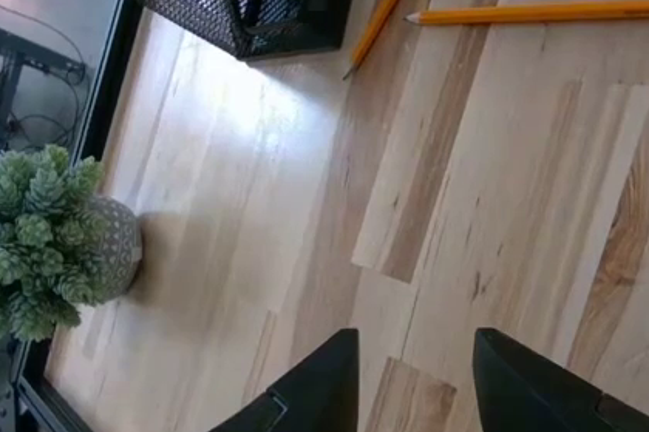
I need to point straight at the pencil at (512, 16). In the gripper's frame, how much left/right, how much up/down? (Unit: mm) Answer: right: 54, then up: 88
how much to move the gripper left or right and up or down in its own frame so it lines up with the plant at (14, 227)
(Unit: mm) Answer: left: 261, then down: 34
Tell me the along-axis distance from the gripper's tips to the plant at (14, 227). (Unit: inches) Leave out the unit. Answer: 9.1
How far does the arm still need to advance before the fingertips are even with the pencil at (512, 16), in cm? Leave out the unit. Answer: 17.5
